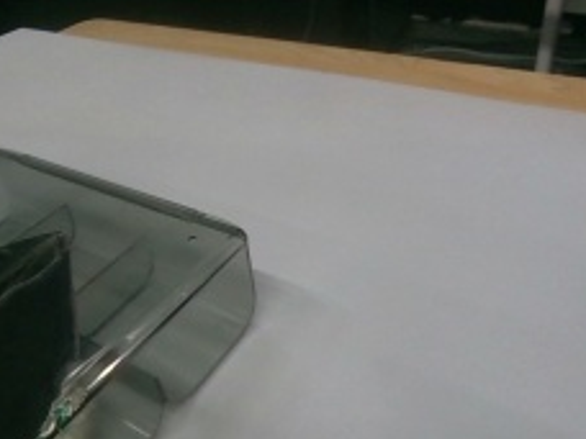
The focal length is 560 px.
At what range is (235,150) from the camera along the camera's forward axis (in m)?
0.37

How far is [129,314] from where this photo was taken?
259 millimetres

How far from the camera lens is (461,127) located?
365mm

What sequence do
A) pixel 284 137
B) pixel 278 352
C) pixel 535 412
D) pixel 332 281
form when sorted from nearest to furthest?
pixel 535 412, pixel 278 352, pixel 332 281, pixel 284 137

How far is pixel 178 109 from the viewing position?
1.401 ft

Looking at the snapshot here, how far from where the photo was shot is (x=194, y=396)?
22.0 centimetres

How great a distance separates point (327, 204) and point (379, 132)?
0.09 m

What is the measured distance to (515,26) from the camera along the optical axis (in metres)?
2.07

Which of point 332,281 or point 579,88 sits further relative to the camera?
point 579,88

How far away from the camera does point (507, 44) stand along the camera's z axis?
195.9 cm

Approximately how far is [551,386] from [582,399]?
0.035 ft

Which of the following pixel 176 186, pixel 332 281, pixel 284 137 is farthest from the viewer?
pixel 284 137

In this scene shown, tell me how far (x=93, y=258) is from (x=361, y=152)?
17.0cm

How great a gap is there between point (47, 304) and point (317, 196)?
0.819 ft

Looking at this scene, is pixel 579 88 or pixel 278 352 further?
pixel 579 88

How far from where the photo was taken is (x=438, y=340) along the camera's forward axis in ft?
0.75

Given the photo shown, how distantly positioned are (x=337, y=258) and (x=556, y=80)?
0.29 metres

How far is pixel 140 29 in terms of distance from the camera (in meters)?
0.65

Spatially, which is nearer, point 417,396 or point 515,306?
point 417,396

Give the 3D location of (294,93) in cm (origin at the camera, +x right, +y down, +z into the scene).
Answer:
(0.1, -9.6, 42.9)

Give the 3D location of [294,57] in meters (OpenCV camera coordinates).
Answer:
(0.001, -0.155, 0.536)

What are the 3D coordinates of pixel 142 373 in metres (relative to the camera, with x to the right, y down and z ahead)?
(-0.052, 0.053, 0.192)

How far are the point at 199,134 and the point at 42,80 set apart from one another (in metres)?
0.21
